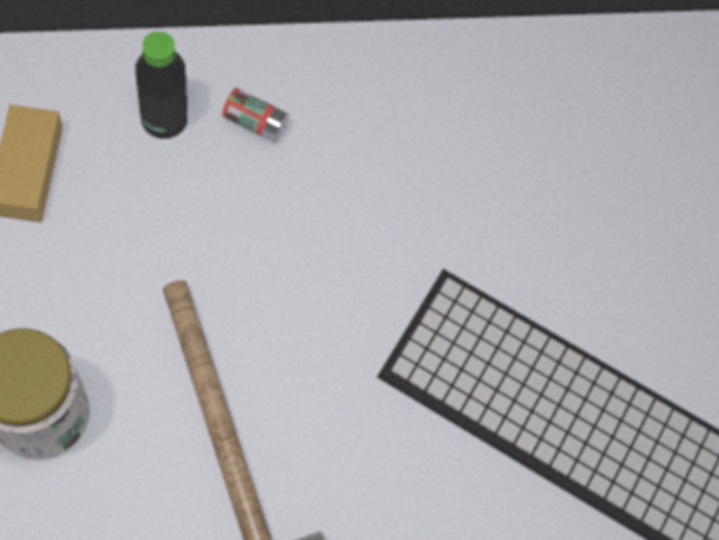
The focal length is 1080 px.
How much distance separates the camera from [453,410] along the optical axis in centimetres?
101.1

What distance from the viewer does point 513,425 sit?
1010 millimetres

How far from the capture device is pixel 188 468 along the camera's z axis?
3.185ft

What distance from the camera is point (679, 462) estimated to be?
1017 millimetres

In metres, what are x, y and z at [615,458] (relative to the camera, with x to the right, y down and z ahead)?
(0.237, 0.175, 1.010)

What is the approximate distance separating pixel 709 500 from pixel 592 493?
10.9 centimetres

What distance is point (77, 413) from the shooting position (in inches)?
35.95

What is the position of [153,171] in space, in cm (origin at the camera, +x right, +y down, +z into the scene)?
(-20.7, -9.8, 108.1)

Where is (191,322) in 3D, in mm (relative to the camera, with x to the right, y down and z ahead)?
(-156, 49, 999)

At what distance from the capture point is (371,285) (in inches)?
41.89

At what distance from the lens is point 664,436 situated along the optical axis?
3.362 ft

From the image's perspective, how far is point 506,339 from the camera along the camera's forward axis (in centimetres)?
104.2

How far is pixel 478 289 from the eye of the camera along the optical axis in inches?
41.84

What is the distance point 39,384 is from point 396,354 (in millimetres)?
338
